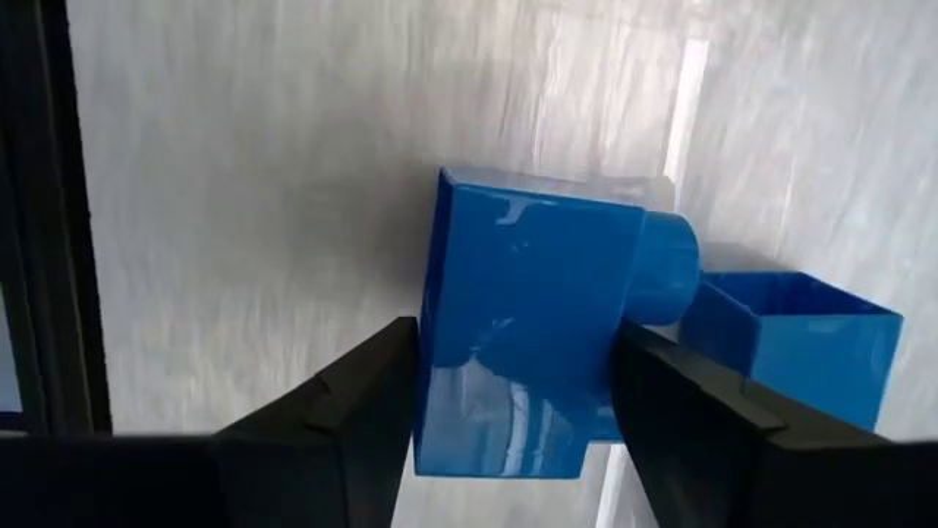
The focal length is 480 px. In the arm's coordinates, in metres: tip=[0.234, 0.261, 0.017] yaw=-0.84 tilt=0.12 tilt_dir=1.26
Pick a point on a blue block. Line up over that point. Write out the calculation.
Blue block: at (438, 365)
Where the gripper would land: (513, 342)
Error right in the picture: about -0.015 m
Error up in the picture: about 0.004 m
Picture right, in the arm's axes = (cos(yaw), sin(yaw)) = (cos(-0.84), sin(-0.84)) = (0.667, -0.745)
Picture up, in the arm's axes = (-sin(yaw), cos(yaw)) = (0.745, 0.667)
Move = error right * picture right + error up * picture up = -0.015 * (0.667, -0.745) + 0.004 * (0.745, 0.667) = (-0.007, 0.014) m
Goal = tip + move = (0.234, 0.261) + (-0.007, 0.014) = (0.227, 0.275) m
Length of the move = sqrt((-0.007)^2 + 0.014^2) = 0.016 m
Already lined up (within 0.02 m)? 0.016 < 0.02, so yes
